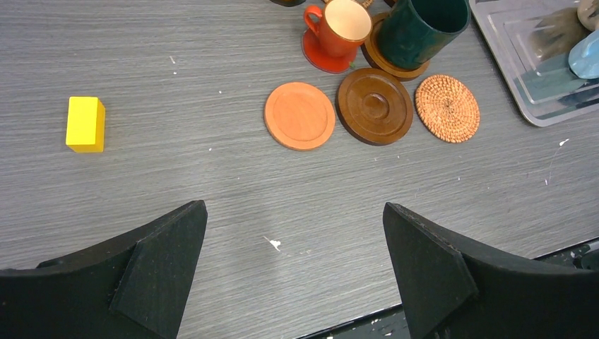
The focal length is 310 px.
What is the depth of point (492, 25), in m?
0.518
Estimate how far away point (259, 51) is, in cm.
39.2
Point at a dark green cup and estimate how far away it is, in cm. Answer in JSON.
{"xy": [431, 28], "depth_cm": 35.1}
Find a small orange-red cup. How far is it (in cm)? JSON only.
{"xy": [342, 28], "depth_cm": 36.2}
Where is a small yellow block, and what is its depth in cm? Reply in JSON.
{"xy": [86, 118], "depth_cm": 29.5}
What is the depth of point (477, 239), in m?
0.403
